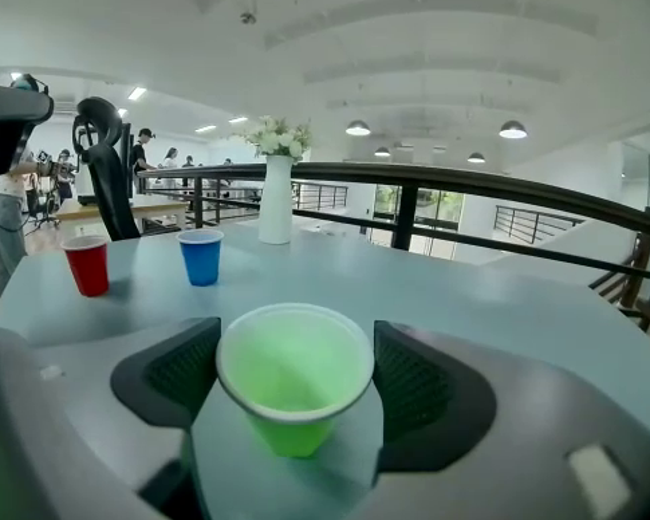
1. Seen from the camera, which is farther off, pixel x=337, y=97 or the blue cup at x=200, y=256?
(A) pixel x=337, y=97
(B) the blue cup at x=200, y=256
(A)
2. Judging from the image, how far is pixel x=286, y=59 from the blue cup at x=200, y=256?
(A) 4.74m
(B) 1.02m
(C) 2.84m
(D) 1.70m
(A)
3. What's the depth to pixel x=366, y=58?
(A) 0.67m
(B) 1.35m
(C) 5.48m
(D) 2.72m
(D)
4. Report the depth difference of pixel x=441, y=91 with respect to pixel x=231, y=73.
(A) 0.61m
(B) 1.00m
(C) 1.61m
(B)
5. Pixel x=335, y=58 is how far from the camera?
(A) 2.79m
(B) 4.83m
(A)
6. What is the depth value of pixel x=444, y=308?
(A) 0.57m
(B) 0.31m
(B)
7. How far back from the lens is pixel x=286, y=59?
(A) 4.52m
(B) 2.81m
(B)
